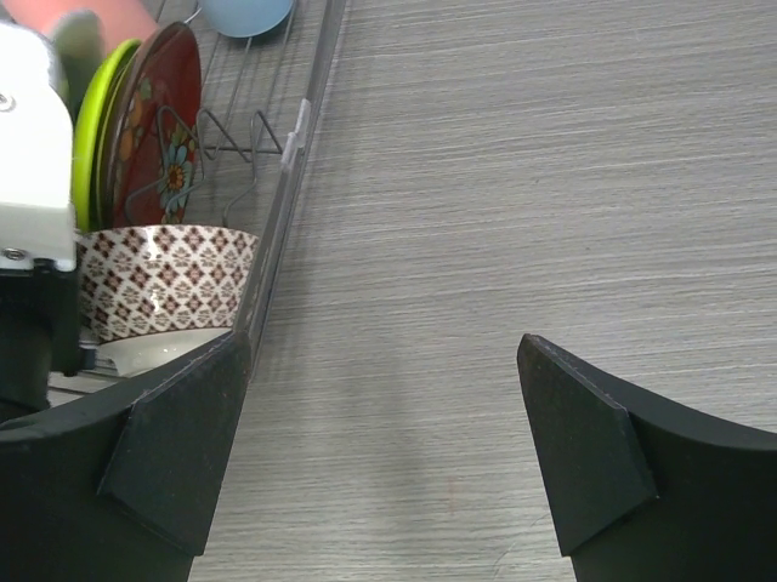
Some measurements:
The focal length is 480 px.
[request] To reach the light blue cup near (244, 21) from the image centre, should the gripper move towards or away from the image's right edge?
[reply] away from
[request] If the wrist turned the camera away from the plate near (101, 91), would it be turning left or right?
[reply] right
